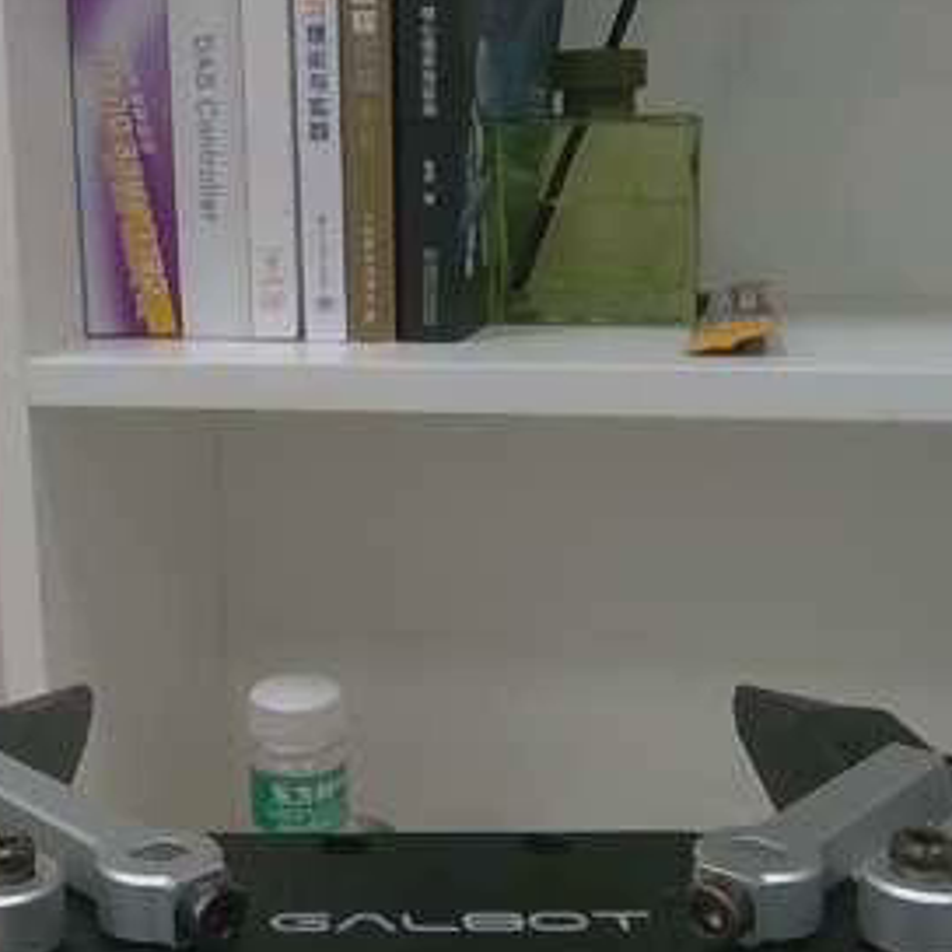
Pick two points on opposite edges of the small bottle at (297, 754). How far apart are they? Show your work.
Physical span ≈ 3.9 cm
Edge pixels: (253, 754), (348, 754)
Span in the image = 348 − 253 = 95 px
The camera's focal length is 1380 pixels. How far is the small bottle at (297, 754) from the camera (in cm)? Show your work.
Distance from the camera = focal length × physical span ÷ span in the image = 1380 × 3.9 ÷ 95 = 56.7 cm
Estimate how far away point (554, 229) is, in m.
0.596
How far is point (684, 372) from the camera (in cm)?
48.1
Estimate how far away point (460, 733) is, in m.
0.777
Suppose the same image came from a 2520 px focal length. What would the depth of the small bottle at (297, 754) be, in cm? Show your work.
Distance from the camera = focal length × physical span ÷ span in the image = 2520 × 3.9 ÷ 95 = 103.5 cm
